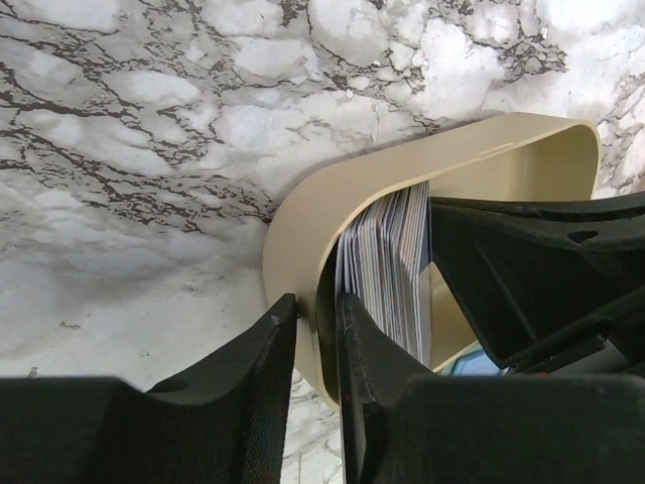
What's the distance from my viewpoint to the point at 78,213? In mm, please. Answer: Approx. 135 millimeters.
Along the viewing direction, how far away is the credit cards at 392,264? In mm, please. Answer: Approx. 170 millimeters.
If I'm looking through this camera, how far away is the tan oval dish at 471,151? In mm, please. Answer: Approx. 172 millimeters.
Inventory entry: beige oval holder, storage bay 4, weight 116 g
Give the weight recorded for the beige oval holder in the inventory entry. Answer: 116 g
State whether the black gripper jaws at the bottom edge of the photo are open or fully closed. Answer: slightly open
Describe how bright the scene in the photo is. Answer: well lit
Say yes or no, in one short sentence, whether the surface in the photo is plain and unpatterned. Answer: No, it has a marbled pattern.
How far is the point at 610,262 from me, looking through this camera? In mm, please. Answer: Approx. 138 millimeters.
